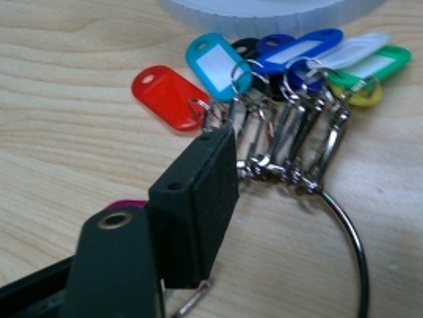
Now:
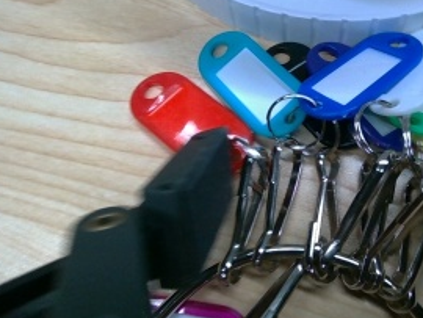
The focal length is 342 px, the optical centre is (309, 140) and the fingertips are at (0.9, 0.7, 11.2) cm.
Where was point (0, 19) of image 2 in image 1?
[45, 43]
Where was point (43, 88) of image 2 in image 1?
[73, 83]
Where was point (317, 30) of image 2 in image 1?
[259, 25]
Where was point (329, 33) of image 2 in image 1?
[268, 26]
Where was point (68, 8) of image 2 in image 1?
[90, 32]
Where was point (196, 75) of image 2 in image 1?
[179, 66]
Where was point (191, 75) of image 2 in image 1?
[175, 66]
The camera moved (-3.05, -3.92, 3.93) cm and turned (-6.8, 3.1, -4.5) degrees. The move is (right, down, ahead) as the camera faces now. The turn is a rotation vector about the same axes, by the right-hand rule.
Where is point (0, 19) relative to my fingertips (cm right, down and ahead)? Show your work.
Match in image 1: (45, 43)
Lens distortion: small
Without the rotation = (45, 43) rotated by (6.8, -3.1, 4.5) degrees = (11, -32)
Shift in y = -32 - 19 = -51 px
Pixels from centre = -32 - 140 = -172 px
Depth = (focal length * move down - pixels from centre * move ahead) / shift = (342 * (-3.92) - (-172) * 3.93) / (-51) = (-1340.64 - (-675.96)) / (-51) = -664.68 / (-51) = 13.0 cm
Right of the camera ~ -11.9 cm
Down from the camera ~ -4.7 cm
Offset = (right, down, depth) - fingertips = (-11.9, -4.7, 13.0) - (0.9, 0.7, 11.2) = (-12.8, -5.4, 1.8) cm
Between the fingers? no
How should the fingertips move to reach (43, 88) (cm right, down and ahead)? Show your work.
Match in image 1: (73, 83)
Lens distortion: small
Without the rotation = (73, 83) rotated by (6.8, -3.1, 4.5) degrees = (44, 16)
Shift in y = 16 - 88 = -72 px
Pixels from centre = 16 - 140 = -124 px
Depth = (focal length * move down - pixels from centre * move ahead) / shift = (342 * (-3.92) - (-124) * 3.93) / (-72) = (-1340.64 - (-487.32)) / (-72) = -853.32 / (-72) = 11.9 cm
Right of the camera = (x - centre x) * depth / focal length = (43 - 309) * 11.9 / 342 = -9.3 cm
Down from the camera = (y - centre y) * depth / focal length = (88 - 140) * 11.9 / 342 = -1.8 cm
Offset = (right, down, depth) - fingertips = (-9.3, -1.8, 11.9) - (0.9, 0.7, 11.2) = (-10.2, -2.5, 0.7) cm
Between the fingers? no
